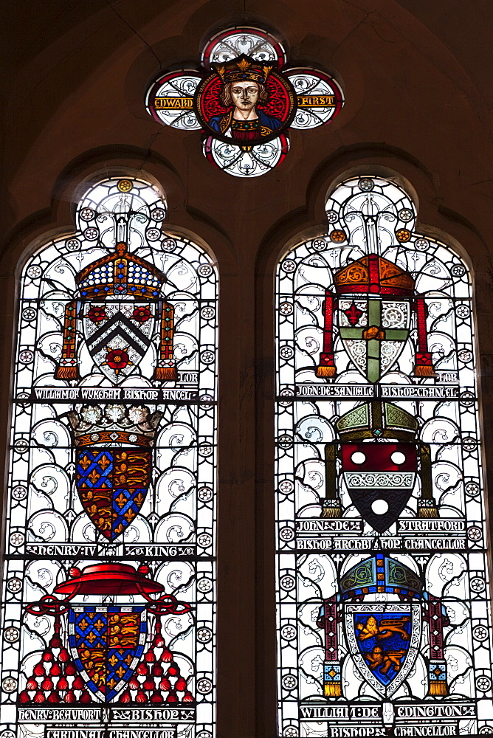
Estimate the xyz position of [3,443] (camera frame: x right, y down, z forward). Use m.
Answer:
(-1.29, 0.40, 6.92)

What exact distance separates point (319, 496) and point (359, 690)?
1.03m

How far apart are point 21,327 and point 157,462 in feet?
3.61

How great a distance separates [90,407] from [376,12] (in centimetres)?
303

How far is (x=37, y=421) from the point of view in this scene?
23.2ft

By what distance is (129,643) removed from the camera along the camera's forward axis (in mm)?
6613

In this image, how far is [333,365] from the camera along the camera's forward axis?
285 inches

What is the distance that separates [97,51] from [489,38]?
92.9 inches

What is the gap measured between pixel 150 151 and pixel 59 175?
55cm

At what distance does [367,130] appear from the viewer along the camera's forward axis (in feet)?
25.2

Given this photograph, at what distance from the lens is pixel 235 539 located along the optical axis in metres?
6.75

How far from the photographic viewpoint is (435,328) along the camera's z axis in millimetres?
7367

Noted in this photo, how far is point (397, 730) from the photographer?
6484 mm

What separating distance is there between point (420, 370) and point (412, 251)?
2.51 feet

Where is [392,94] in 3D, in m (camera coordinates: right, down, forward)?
(0.88, -1.64, 7.80)

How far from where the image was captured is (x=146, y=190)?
7.70 metres

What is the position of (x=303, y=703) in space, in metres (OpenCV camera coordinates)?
(0.29, 1.67, 6.52)

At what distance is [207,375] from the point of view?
7211mm
